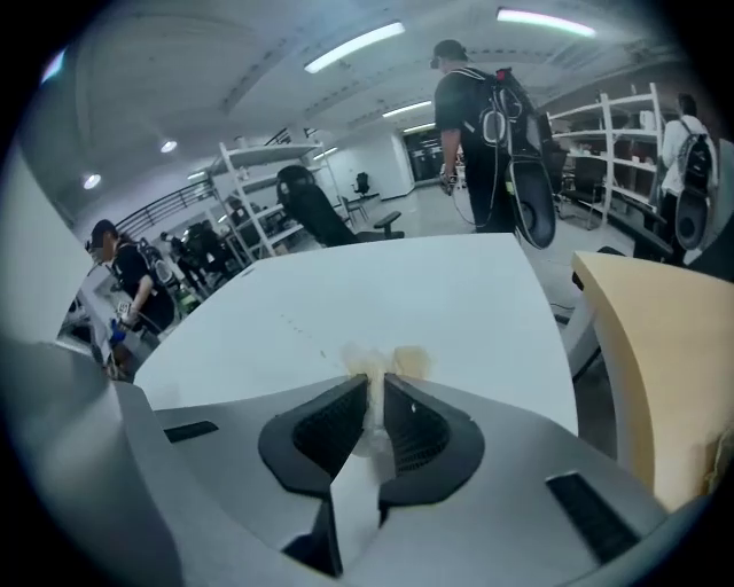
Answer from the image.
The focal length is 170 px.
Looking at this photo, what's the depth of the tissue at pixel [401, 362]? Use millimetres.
Approximately 128 mm
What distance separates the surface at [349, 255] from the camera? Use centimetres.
Approximately 32.8 cm
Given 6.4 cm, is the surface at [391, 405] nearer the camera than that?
No
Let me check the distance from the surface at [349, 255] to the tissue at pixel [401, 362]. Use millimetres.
Approximately 247 mm
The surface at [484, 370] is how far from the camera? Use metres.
Approximately 0.099 m
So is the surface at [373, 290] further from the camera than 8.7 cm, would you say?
Yes
